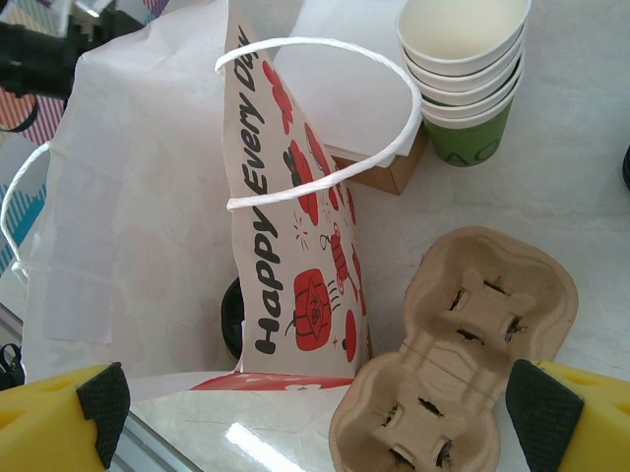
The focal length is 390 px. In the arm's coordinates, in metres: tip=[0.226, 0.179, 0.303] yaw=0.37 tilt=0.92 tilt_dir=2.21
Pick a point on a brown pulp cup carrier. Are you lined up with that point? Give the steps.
Brown pulp cup carrier: at (490, 302)
Spot straight below the gripper: (419, 397)
Gap right in the picture ≈ 0.064 m
Gap up in the picture ≈ 0.070 m
Picture right, in the arm's axes = (cos(yaw), sin(yaw)) = (cos(0.37), sin(0.37)) = (0.932, 0.362)
Picture up, in the arm's axes = (-sin(yaw), cos(yaw)) = (-0.362, 0.932)
Move = gap right × picture right + gap up × picture up = 0.064 × (0.932, 0.362) + 0.070 × (-0.362, 0.932) = (0.034, 0.088) m
Target = tip + move = (0.226, 0.179) + (0.034, 0.088) = (0.260, 0.267) m
Length of the move = √(0.034² + 0.088²) = 0.094 m
Lined up (within 0.02 m)? 0.094 ≥ 0.02, so no
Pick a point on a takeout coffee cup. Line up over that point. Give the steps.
Takeout coffee cup: at (451, 36)
Spot straight below the gripper: (419, 397)
Gap right in the picture ≈ 0.063 m
Gap up in the picture ≈ 0.245 m
Picture right, in the arm's axes = (cos(yaw), sin(yaw)) = (cos(0.37), sin(0.37)) = (0.932, 0.362)
Picture up, in the arm's axes = (-sin(yaw), cos(yaw)) = (-0.362, 0.932)
Move = gap right × picture right + gap up × picture up = 0.063 × (0.932, 0.362) + 0.245 × (-0.362, 0.932) = (-0.030, 0.251) m
Target = tip + move = (0.226, 0.179) + (-0.030, 0.251) = (0.196, 0.430) m
Length of the move = √((-0.030)² + 0.251²) = 0.253 m
Lined up already (within 0.02 m)? 0.253 ≥ 0.02, so no
